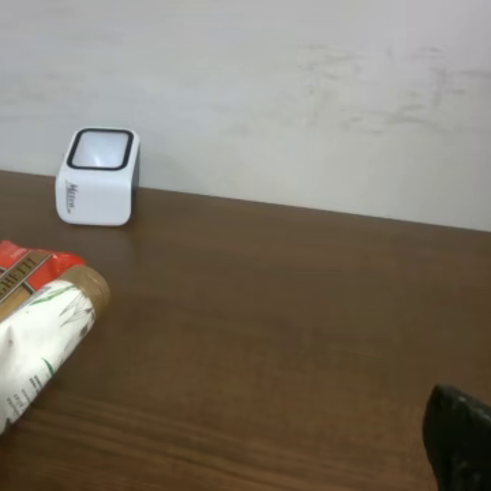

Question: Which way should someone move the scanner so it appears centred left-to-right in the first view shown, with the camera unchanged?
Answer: right

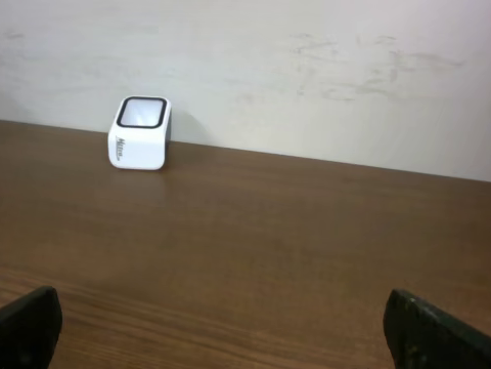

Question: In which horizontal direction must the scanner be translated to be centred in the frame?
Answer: right

